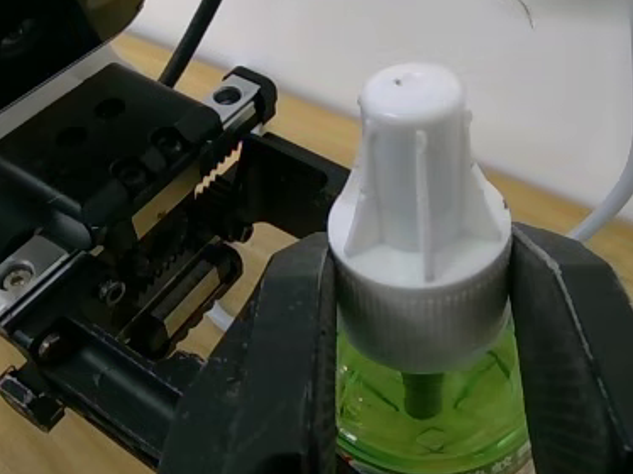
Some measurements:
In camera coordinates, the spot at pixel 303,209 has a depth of 16 centimeters.
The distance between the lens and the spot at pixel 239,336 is 7 centimeters.
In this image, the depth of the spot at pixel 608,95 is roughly 27 centimeters.
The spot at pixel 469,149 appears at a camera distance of 8 centimeters.
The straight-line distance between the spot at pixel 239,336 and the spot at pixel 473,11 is 26 centimeters.
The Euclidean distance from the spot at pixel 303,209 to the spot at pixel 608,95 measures 18 centimeters.
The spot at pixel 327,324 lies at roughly 8 centimeters from the camera.
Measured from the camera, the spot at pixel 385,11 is 33 centimeters away.
